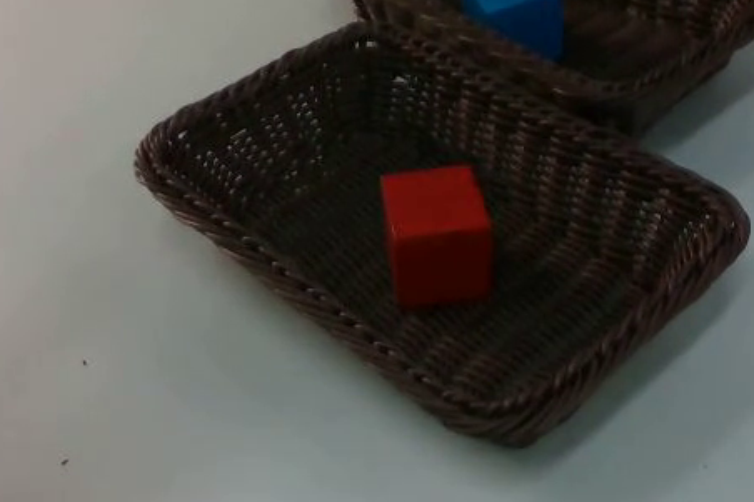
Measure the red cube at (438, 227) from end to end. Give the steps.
Real size ≈ 6.8 cm
Edge pixels: (431, 171), (448, 303)
Size in the image = sqrt((448 - 431)^2 + (303 - 171)^2) = 133 px
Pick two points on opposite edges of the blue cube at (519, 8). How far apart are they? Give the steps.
Real size ≈ 5.5 cm
Edge pixels: (471, 16), (560, 3)
Size in the image = sqrt((560 - 471)^2 + (16 - 3)^2) = 90 px
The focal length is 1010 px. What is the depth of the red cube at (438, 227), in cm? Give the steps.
Depth = focal length * real size / size in the image = 1010 * 6.8 / 133 = 51.6 cm
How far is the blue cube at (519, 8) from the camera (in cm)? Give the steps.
Depth = focal length * real size / size in the image = 1010 * 5.5 / 90 = 61.7 cm
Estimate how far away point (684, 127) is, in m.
0.642
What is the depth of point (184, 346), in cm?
53.7
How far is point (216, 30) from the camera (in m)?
0.746
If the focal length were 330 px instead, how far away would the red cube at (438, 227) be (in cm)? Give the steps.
Depth = focal length * real size / size in the image = 330 * 6.8 / 133 = 16.9 cm
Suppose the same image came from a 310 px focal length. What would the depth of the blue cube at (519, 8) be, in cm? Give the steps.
Depth = focal length * real size / size in the image = 310 * 5.5 / 90 = 18.9 cm
